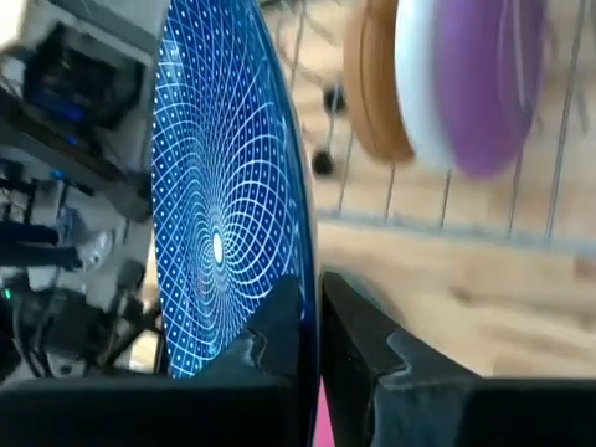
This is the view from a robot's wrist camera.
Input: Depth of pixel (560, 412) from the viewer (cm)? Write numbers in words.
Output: Four centimetres.
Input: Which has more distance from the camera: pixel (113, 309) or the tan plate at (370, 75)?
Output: Pixel (113, 309).
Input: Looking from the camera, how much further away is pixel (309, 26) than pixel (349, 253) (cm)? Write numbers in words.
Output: Nine centimetres.
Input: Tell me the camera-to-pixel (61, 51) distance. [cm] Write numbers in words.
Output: One hundred ninety-nine centimetres.
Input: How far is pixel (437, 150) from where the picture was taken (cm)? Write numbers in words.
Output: Thirty-two centimetres.
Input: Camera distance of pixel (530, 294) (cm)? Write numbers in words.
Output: Forty-two centimetres.
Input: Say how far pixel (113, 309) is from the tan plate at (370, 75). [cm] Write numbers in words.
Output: Thirty-six centimetres.
